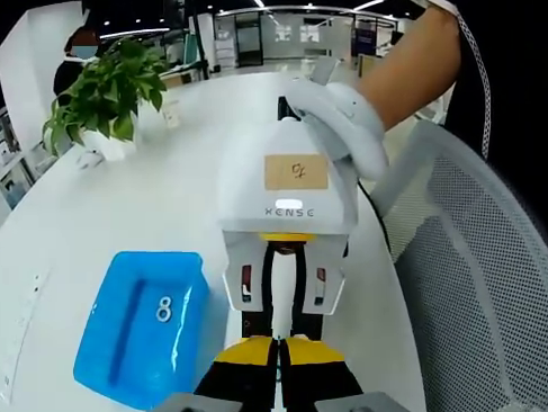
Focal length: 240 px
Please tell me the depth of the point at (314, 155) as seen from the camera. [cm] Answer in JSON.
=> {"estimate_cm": 9.5}
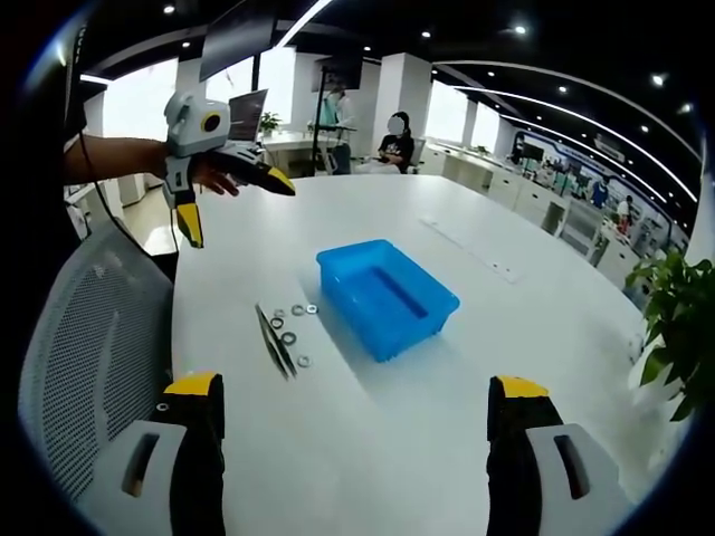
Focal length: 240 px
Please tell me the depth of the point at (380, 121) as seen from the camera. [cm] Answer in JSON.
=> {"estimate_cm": 383.8}
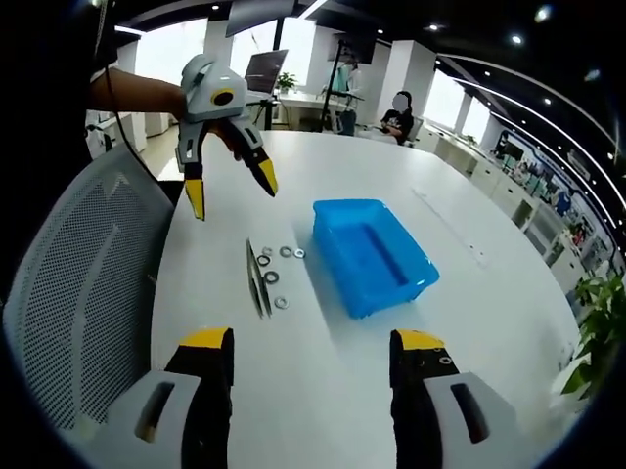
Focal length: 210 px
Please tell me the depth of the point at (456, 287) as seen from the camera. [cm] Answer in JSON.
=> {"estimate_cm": 28.4}
